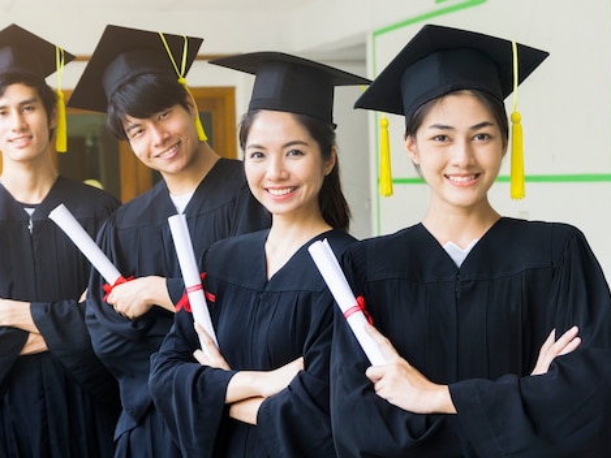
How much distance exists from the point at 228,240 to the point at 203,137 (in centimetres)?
60

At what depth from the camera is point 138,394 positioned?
295 centimetres

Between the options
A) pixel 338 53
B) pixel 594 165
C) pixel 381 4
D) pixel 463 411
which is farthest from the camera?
pixel 338 53

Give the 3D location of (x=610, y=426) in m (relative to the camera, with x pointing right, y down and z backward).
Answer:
(0.50, 0.32, -1.82)

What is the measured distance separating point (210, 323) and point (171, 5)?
6511 millimetres

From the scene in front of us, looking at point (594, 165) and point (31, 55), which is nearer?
point (31, 55)

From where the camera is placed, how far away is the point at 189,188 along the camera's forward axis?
3.02 meters

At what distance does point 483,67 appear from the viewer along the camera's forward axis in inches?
79.3

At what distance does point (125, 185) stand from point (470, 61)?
7.44 m

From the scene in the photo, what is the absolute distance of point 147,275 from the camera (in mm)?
2997

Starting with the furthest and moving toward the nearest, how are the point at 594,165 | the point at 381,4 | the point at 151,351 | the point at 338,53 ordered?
the point at 338,53 > the point at 381,4 > the point at 594,165 > the point at 151,351

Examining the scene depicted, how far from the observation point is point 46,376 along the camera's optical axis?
3.29m

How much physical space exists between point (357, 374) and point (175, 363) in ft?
1.90

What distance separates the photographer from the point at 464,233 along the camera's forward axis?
199 centimetres

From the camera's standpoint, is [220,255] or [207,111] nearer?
[220,255]

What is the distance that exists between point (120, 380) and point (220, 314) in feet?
2.50

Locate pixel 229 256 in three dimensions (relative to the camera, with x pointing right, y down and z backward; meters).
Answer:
(-0.17, 0.06, -2.42)

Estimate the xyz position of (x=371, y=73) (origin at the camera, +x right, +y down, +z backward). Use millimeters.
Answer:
(467, -1094, -7791)

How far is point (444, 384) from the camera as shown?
1.92m

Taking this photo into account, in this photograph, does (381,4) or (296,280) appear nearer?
(296,280)

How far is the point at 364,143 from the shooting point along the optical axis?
9.37 m

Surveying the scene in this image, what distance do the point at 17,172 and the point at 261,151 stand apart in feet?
4.07

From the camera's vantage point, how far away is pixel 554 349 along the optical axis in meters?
1.85
